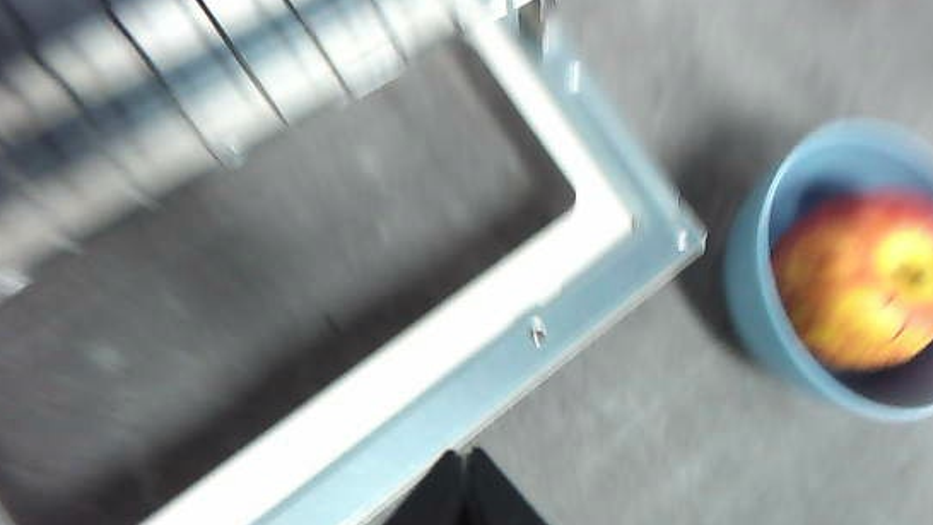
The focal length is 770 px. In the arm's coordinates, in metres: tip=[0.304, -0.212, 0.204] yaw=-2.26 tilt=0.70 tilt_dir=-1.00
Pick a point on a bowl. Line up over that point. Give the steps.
Bowl: at (752, 274)
Going straight down, the gripper lands at: (359, 499)
Offset right in the picture ≈ 0.156 m
Offset up in the picture ≈ 0.088 m
Picture right, in the arm's axes = (cos(yaw), sin(yaw)) = (cos(-2.26), sin(-2.26)) = (-0.636, -0.772)
Picture up, in the arm's axes = (-sin(yaw), cos(yaw)) = (0.772, -0.636)
Move = offset right · picture right + offset up · picture up = 0.156 · (-0.636, -0.772) + 0.088 · (0.772, -0.636) = (-0.031, -0.176) m
New position = tip + move = (0.304, -0.212) + (-0.031, -0.176) = (0.273, -0.388) m
Distance to move = √((-0.031)² + (-0.176)²) = 0.179 m
Lined up already (within 0.02 m)? 0.179 ≥ 0.02, so no
